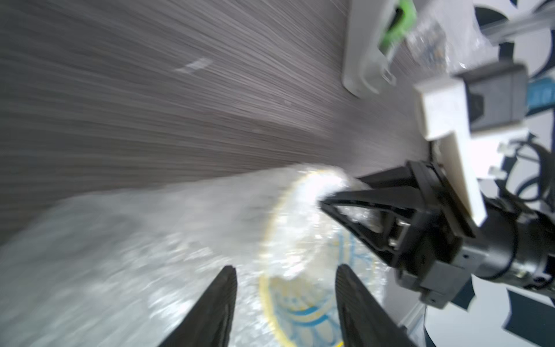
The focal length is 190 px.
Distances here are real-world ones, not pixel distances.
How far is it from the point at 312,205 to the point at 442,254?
0.090 metres

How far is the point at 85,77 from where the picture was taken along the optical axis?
95mm

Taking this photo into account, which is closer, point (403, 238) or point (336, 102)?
point (403, 238)

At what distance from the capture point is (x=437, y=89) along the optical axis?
0.363 ft

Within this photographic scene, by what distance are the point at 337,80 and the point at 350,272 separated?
201mm

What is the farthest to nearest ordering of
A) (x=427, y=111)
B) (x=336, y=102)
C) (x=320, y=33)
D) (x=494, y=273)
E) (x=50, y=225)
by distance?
(x=336, y=102) → (x=320, y=33) → (x=494, y=273) → (x=427, y=111) → (x=50, y=225)

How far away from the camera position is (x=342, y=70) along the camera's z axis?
0.232m

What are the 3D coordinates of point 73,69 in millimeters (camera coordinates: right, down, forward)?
(-99, -44, 92)

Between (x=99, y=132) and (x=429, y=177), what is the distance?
0.226 metres

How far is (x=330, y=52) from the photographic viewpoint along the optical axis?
0.214 m

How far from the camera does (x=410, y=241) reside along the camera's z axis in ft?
0.469

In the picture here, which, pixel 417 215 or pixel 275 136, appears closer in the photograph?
pixel 417 215

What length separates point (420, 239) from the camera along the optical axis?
0.462 ft

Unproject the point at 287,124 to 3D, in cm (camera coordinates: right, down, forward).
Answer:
(0.6, -3.9, 18.2)

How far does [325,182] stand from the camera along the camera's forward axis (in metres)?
0.164

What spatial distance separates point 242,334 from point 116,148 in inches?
6.33

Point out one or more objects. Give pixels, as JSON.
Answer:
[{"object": "bowl", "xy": [303, 312]}]

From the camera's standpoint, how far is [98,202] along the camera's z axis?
0.335 feet
